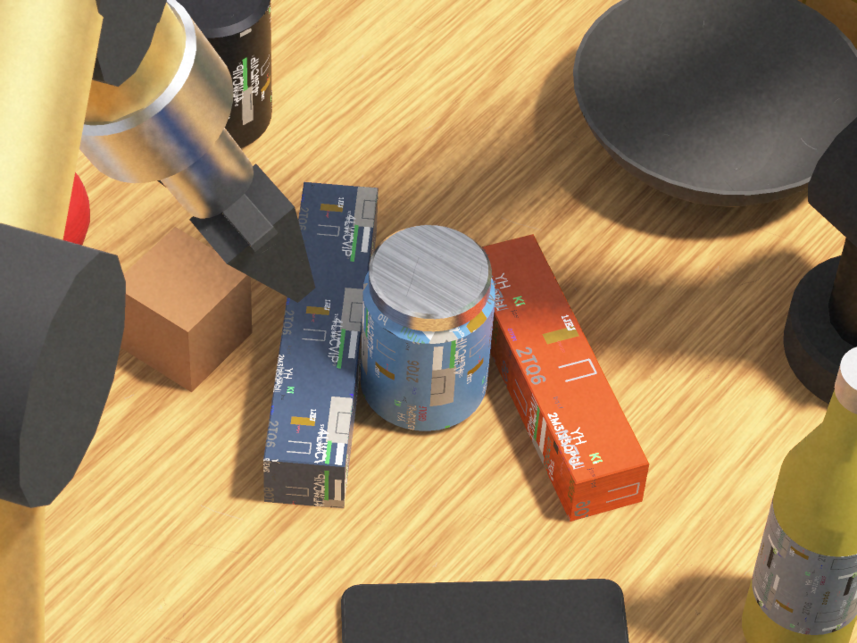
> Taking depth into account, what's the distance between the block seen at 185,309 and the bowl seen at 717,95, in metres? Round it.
0.4
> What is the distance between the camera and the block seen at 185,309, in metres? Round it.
1.4
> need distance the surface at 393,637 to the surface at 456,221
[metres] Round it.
0.3
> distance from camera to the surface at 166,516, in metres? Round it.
1.4
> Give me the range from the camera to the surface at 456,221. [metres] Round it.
1.5
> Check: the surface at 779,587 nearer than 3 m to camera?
Yes
